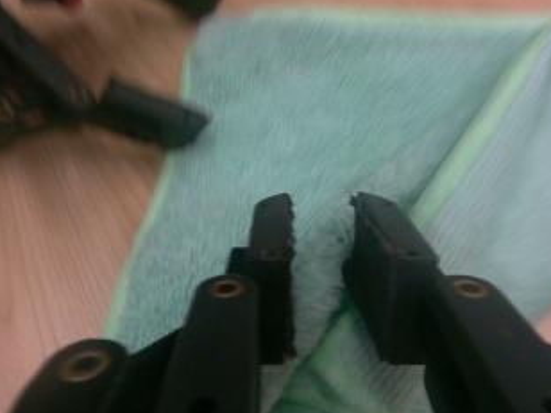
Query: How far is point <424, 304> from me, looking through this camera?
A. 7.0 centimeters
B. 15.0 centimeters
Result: A
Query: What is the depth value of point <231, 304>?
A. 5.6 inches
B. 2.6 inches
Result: B
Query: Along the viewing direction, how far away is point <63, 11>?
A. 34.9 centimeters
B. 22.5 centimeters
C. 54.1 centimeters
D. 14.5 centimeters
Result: B
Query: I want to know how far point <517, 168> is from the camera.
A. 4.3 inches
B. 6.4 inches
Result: A
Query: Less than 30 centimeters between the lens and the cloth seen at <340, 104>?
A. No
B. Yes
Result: B
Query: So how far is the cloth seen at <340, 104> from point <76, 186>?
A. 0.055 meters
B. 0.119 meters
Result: B
